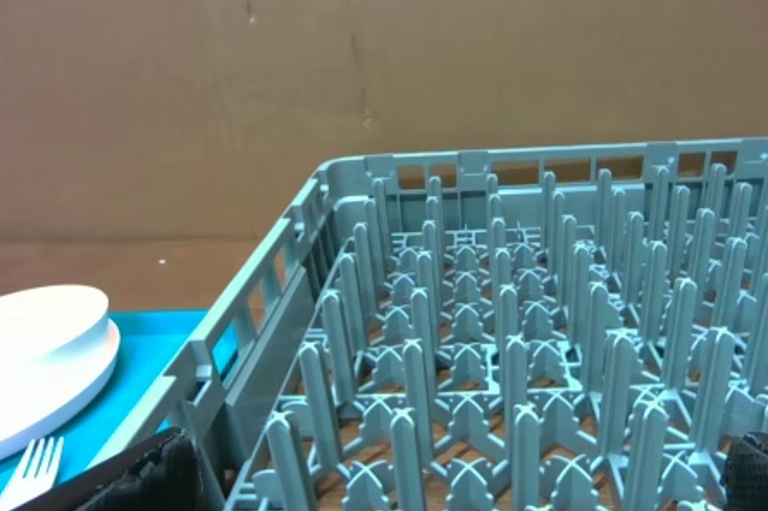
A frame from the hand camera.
As seen in the picture, which way should the gripper move horizontally to make room between itself and the white plastic fork at column 31, row 480?

right

In this image, should the gripper shift left or right to widen the gap between itself and the white plate at column 12, row 358?

right

On screen, must the white plastic fork at column 31, row 480 move down or up to reach the white plate at column 12, row 358?

up

Assess: does a 10 cm forward motion of the gripper take the fingertips past the white plate at column 12, row 358? (Y/N)

N

